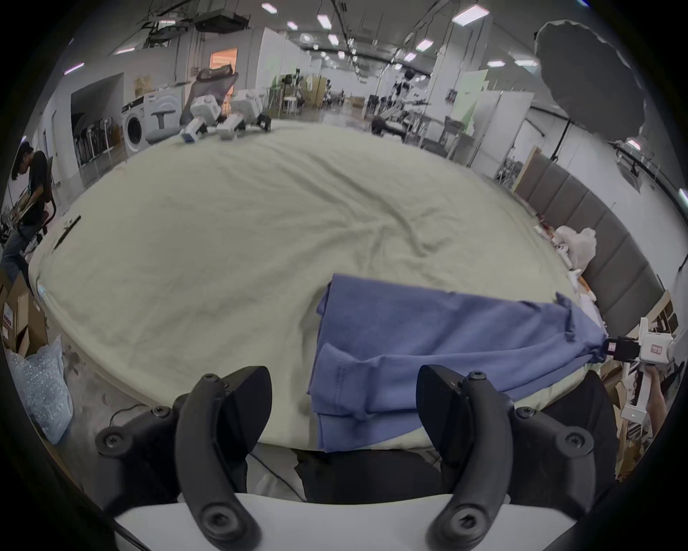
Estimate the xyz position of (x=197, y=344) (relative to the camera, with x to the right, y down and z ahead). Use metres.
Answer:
(-0.120, 0.056, 0.131)

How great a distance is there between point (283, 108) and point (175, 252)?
5824 mm

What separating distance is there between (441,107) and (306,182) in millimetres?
5932

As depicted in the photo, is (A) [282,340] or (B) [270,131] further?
(B) [270,131]

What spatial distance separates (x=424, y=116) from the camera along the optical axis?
2.986m

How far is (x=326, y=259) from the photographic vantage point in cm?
22.2

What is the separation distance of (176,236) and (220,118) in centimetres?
75.2

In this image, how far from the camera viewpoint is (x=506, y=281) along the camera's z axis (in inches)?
11.13

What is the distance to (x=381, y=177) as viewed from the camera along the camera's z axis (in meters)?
0.435

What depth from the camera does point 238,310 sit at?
0.526 feet

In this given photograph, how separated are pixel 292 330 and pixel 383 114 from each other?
4.398 metres

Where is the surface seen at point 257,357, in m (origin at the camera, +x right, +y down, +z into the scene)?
(-0.067, 0.063, 0.140)

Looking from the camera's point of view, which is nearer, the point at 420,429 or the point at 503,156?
the point at 420,429

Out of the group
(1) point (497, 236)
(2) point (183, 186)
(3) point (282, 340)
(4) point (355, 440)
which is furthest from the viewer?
(1) point (497, 236)

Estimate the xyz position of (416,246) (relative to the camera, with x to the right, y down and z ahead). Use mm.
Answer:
(102, -42, 275)

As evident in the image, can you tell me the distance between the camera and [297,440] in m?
0.111

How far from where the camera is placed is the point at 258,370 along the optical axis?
0.280 ft

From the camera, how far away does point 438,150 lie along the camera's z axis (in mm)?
3765

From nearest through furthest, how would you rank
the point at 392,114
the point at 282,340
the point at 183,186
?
the point at 282,340, the point at 183,186, the point at 392,114

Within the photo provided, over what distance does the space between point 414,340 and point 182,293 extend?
220 mm

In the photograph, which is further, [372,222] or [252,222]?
[372,222]

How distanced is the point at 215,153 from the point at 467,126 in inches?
159.68

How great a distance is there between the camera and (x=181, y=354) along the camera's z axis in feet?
0.400
